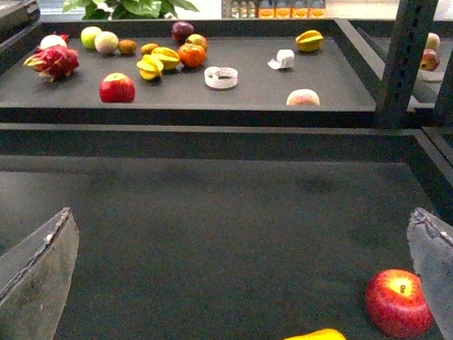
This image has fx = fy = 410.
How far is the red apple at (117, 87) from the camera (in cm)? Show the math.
Physical span ≈ 8.7 cm
Edge pixels: (100, 87), (134, 87)
Span in the image = 134 - 100 = 34 px
Distance from the camera = focal length × physical span / span in the image = 410 × 8.7 / 34 = 104.9 cm
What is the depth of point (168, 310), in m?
0.555
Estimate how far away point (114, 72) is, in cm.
127.7
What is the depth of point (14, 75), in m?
1.262
